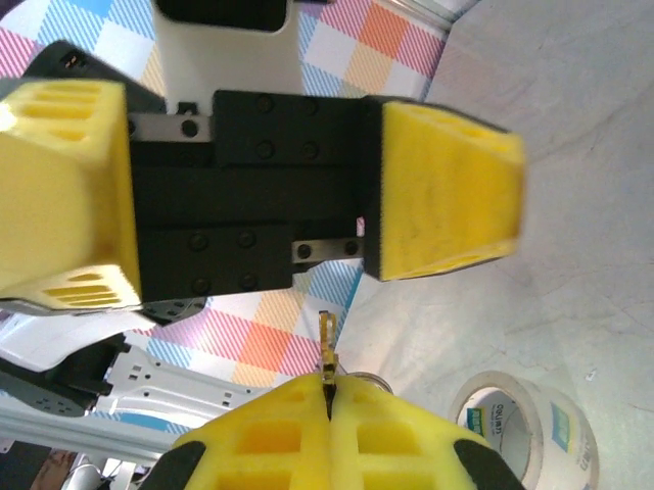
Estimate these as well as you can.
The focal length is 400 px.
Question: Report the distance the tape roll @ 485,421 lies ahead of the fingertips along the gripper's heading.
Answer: About 0.173 meters.

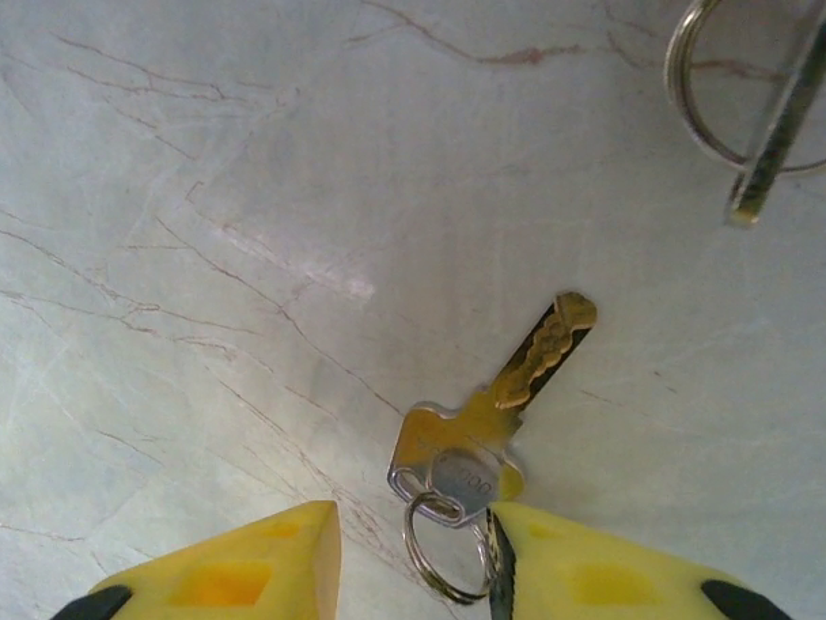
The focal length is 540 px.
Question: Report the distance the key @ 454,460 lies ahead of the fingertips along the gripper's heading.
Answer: About 0.009 meters.

